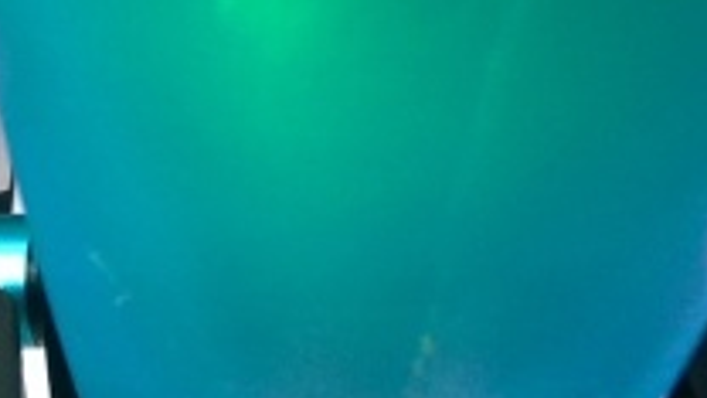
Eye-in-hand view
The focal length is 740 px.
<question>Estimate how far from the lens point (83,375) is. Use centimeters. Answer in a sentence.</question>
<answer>Point (83,375) appears at a camera distance of 7.0 cm.</answer>
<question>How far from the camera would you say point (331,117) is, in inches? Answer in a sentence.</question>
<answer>From the lens, point (331,117) is about 1.7 in away.</answer>
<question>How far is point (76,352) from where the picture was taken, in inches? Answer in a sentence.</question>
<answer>In camera coordinates, point (76,352) has a depth of 2.7 in.</answer>
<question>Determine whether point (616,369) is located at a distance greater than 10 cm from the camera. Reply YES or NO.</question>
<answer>NO</answer>
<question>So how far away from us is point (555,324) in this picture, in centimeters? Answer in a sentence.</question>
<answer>Relative to the camera, point (555,324) sits at a depth of 5.9 cm.</answer>
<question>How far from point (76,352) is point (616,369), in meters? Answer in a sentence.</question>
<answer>The straight-line distance between point (616,369) and point (76,352) is 0.047 m.</answer>
